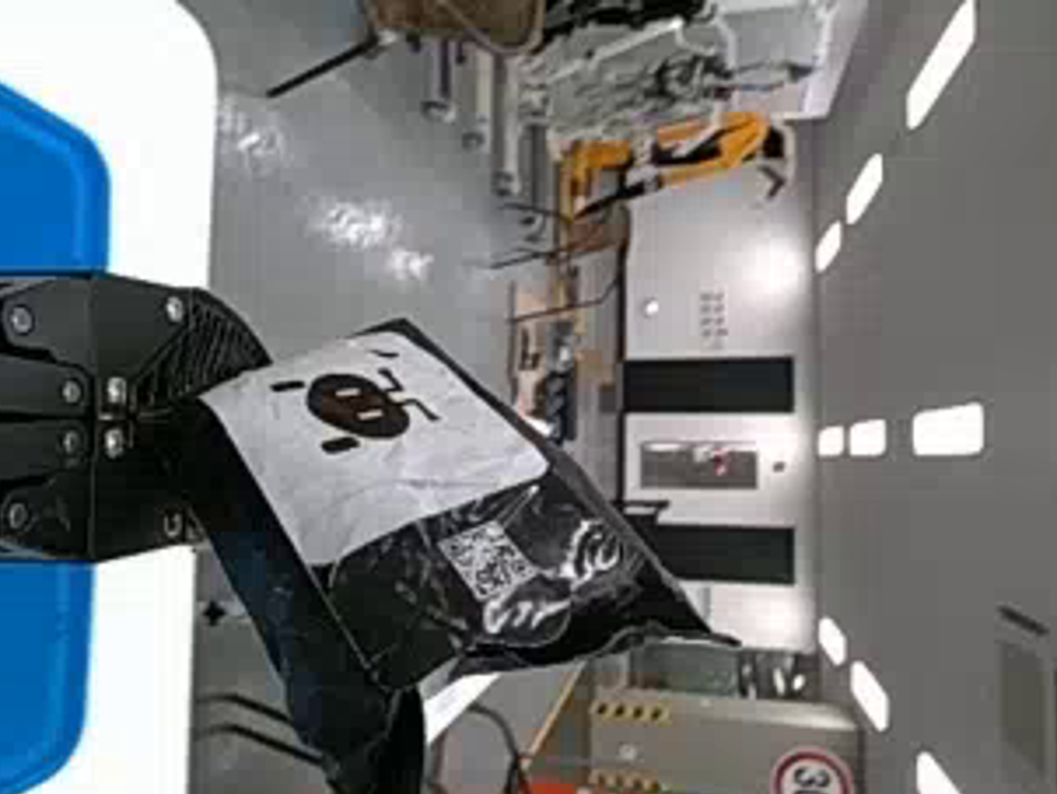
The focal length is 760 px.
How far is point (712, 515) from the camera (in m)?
8.710
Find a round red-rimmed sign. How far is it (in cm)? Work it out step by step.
Location: (810, 778)
Opposite edges: (771, 788), (852, 788)
Span in the image = 852 - 771 = 81 px
Physical span: about 45.0 cm
Distance from the camera = focal length * physical span / span in the image = 760 * 45.0 / 81 = 422.2 cm
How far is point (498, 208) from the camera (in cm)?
425.6
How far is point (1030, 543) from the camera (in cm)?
355.2
